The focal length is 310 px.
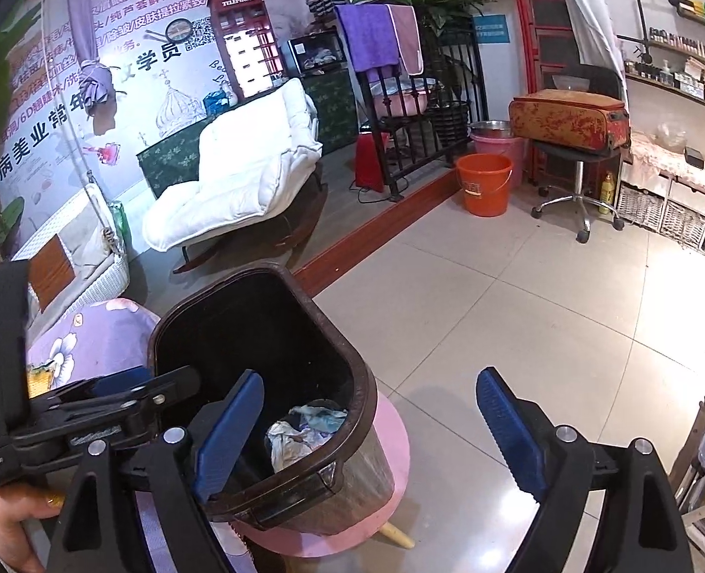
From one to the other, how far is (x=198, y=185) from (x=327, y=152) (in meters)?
1.408

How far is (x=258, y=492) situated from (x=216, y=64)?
296.6cm

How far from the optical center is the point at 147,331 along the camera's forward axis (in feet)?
1.232

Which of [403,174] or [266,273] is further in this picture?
[403,174]

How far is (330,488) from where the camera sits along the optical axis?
6.73 inches

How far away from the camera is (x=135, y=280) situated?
1735 millimetres

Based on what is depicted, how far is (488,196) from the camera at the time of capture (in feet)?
4.335

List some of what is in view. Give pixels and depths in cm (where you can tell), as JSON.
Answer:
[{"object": "pink stool", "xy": [393, 467]}, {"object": "floor", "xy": [537, 319], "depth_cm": 88.3}]

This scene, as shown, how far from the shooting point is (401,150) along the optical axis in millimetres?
1498

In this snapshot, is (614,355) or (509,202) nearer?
(614,355)

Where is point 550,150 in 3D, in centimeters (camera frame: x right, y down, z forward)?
(81.9, -57.8, 98.7)

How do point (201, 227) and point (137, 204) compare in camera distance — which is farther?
point (137, 204)

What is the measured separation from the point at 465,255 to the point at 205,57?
264.1cm

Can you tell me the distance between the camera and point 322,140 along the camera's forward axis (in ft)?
7.970

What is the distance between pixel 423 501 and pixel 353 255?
1019 millimetres

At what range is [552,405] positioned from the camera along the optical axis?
658 millimetres

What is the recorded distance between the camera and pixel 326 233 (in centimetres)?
137.7

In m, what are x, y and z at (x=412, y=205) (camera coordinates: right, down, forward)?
(0.298, -0.410, 1.487)
